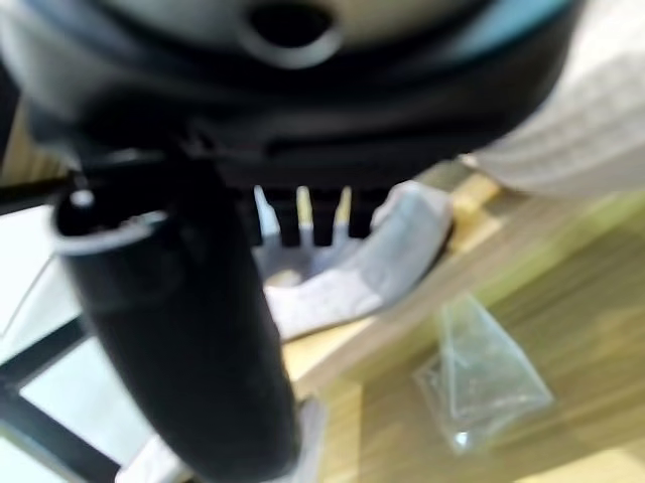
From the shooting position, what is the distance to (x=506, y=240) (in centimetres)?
11.9

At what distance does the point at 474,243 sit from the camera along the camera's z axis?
0.121 meters

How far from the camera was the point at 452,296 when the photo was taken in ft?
0.442

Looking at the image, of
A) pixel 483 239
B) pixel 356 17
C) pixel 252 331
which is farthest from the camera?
pixel 483 239

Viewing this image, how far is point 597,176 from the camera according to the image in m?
0.089

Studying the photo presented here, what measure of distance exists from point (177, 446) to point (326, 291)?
3.75 inches

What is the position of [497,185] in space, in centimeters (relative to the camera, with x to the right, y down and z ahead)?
(7.1, -2.6, 12.4)

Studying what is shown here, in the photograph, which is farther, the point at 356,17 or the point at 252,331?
the point at 252,331

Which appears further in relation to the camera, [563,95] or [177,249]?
[563,95]

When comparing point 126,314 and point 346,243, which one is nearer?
point 126,314

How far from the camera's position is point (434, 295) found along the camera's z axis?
13.5cm

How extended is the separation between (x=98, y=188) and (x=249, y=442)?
62mm

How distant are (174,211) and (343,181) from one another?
36mm

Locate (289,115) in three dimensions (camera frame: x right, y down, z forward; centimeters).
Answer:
(-0.5, -2.1, 4.8)

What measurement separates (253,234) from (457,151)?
0.302ft

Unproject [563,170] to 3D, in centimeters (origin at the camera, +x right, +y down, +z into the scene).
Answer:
(7.3, -2.4, 9.2)

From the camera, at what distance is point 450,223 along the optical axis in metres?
0.131

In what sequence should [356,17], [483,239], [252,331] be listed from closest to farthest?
1. [356,17]
2. [252,331]
3. [483,239]

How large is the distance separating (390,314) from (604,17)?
117mm

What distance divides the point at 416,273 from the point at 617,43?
0.091m

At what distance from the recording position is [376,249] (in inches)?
5.36

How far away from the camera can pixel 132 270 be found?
0.156 feet

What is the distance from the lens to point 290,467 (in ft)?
0.265
